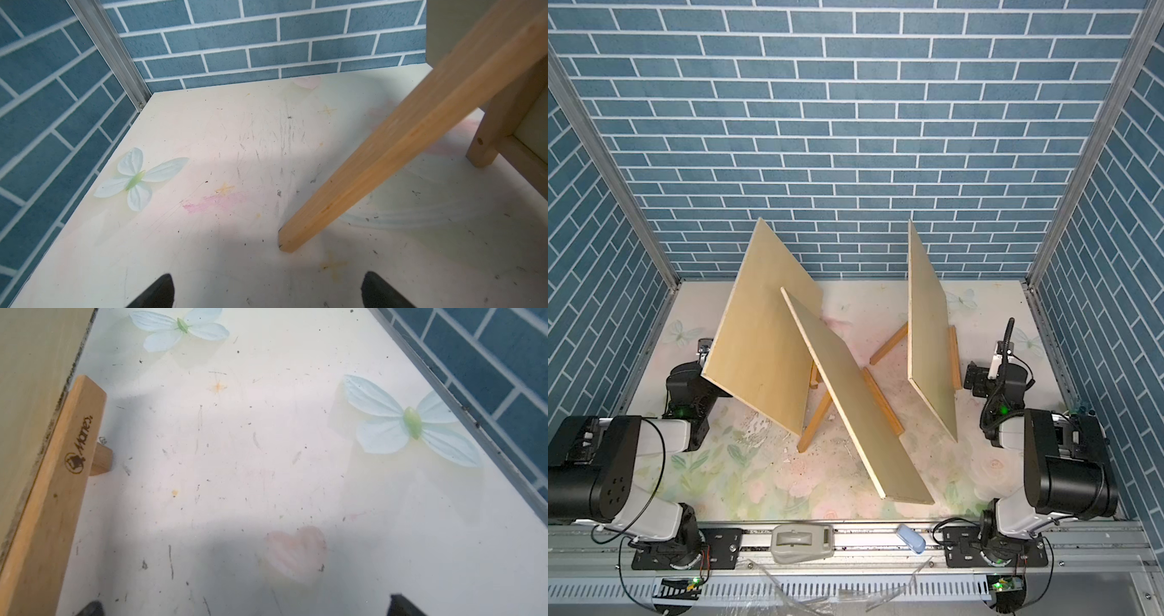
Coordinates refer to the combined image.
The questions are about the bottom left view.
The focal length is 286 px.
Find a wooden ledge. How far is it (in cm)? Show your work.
Location: (39, 526)
Edge pixels: (16, 531), (69, 551)
Apparent size = √((69 − 16)² + (551 − 531)²) = 57 px
Physical size ≈ 2.3 cm
Distance = focal length × physical size ÷ apparent size = 286 × 2.3 ÷ 57 = 11.5 cm
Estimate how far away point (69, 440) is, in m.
0.148
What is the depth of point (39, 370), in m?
0.164
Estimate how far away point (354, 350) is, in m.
0.286
